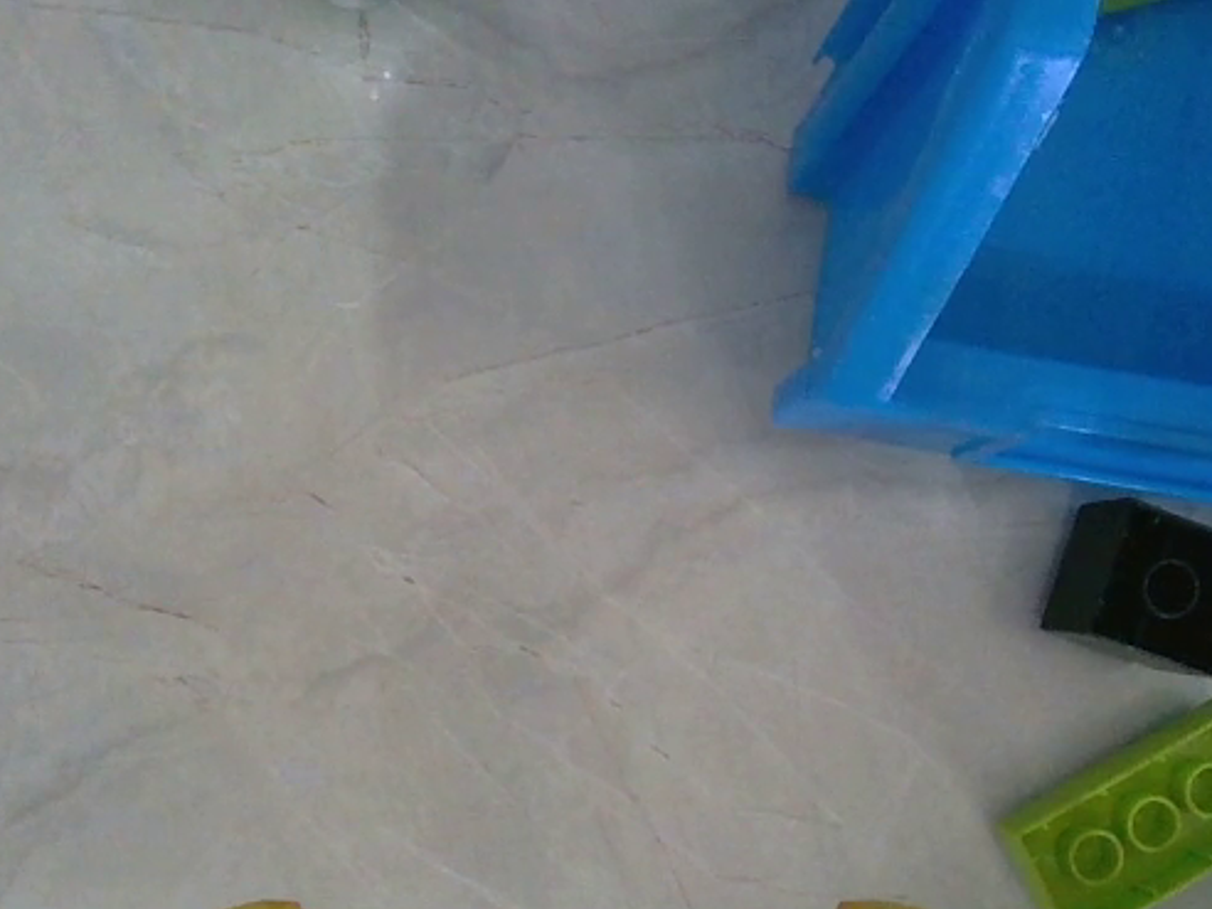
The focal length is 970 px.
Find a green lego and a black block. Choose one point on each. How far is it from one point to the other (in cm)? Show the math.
Green lego: pixel (1193, 794), depth ≈ 23.0 cm
Black block: pixel (1149, 585), depth ≈ 21.3 cm
Difference in the image plane ≈ 5.5 cm
Depth difference = 23.0 - 21.3 = 1.7 cm
Distance = √(difference in the image plane² + depth difference²) = √(5.5² + 1.7²) = 5.8 cm
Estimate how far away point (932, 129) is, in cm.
13.9
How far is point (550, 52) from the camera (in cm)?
22.5
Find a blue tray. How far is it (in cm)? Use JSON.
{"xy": [1094, 264], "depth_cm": 23.3}
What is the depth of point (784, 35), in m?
0.229
